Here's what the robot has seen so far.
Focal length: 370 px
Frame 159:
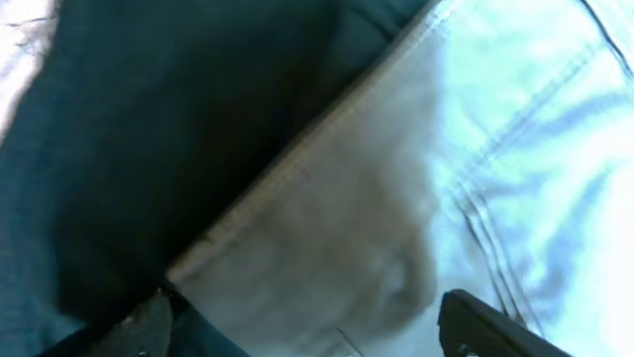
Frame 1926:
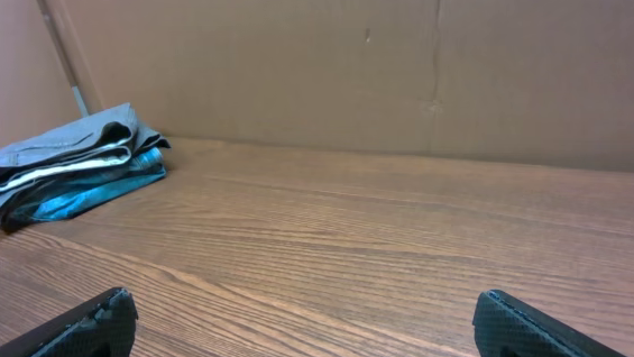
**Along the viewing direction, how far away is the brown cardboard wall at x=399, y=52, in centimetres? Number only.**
55.2

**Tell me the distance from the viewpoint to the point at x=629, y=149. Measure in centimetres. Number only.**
51.1

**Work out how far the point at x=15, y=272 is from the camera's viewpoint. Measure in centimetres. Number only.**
42.6

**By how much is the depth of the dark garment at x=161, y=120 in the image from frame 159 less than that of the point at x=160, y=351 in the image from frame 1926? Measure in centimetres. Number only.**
21.5

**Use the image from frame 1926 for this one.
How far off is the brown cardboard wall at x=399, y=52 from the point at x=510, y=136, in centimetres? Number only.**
21.3

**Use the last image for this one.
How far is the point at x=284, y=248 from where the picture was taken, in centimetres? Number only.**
42.7

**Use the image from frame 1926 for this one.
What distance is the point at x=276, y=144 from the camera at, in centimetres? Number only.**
73.6

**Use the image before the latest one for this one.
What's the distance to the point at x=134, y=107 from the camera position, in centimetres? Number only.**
9.1

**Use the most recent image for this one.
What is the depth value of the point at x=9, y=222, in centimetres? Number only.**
53.5

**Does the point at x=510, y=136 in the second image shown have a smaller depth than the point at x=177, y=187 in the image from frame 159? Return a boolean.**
False

